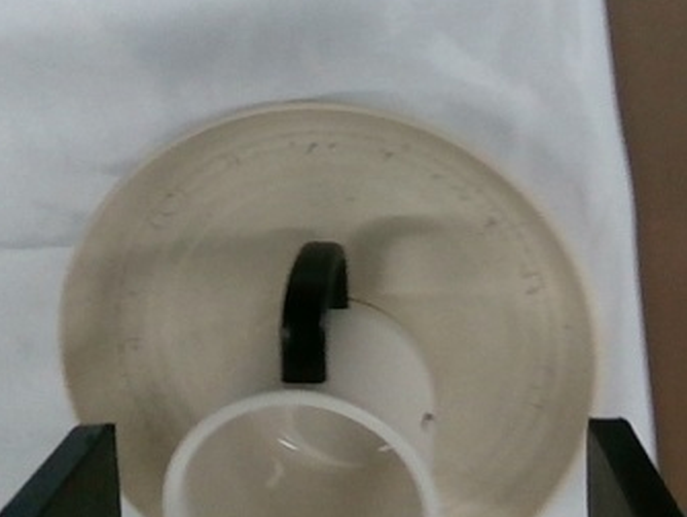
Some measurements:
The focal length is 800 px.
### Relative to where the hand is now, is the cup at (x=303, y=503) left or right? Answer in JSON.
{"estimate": "left"}

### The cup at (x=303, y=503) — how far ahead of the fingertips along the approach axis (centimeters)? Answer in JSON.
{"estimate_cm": 17}

